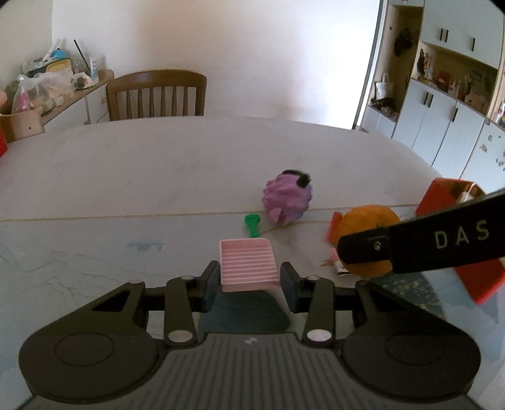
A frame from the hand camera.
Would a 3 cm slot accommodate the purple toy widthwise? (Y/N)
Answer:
N
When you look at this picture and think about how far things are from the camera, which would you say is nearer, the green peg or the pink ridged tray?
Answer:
pink ridged tray
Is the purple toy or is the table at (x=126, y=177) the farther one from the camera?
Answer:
table
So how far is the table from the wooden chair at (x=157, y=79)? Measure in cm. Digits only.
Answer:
77.7
